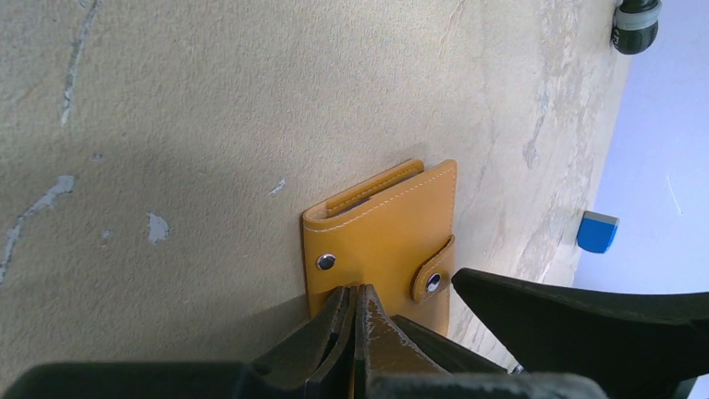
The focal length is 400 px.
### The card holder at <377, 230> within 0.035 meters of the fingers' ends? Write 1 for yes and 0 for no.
1

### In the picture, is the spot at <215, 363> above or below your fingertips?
below

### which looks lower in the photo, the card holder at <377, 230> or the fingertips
the fingertips

